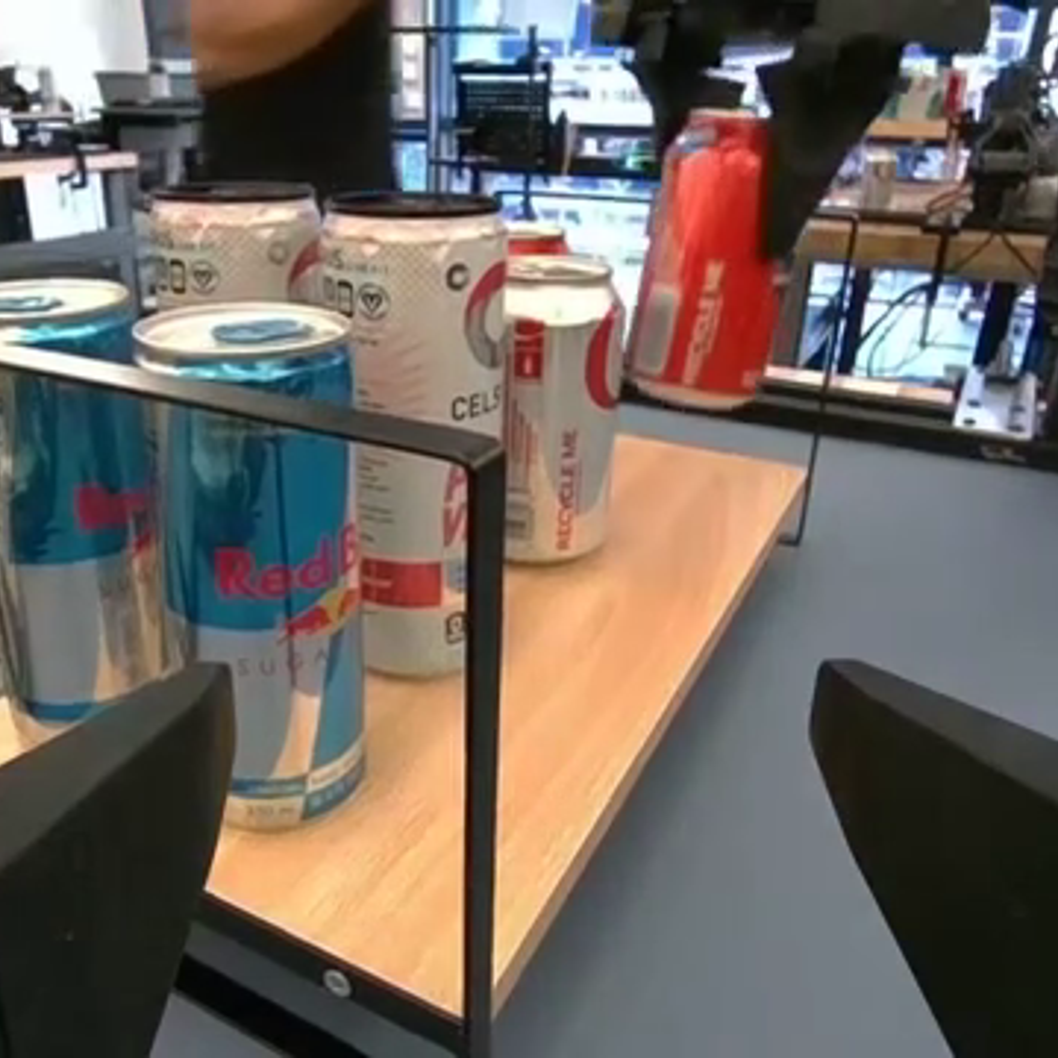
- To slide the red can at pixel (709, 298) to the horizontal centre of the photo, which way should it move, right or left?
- Left
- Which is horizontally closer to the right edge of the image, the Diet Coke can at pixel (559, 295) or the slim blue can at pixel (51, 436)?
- The Diet Coke can
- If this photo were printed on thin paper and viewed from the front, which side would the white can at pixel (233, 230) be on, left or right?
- Left
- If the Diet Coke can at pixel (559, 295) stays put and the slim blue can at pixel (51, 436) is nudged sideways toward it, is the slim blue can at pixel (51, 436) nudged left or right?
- Right
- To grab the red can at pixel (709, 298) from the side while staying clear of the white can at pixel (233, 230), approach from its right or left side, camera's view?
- Right
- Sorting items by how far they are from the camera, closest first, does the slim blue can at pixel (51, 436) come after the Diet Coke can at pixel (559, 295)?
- No
